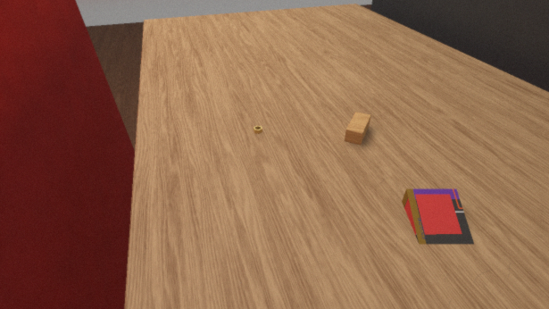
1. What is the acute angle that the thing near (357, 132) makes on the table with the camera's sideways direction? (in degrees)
65
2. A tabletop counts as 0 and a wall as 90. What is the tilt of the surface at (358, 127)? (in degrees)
1
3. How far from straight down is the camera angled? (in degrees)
53
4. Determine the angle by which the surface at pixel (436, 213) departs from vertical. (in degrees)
71
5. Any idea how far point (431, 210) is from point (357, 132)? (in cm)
16.0
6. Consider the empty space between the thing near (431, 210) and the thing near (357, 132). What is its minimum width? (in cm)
12.2
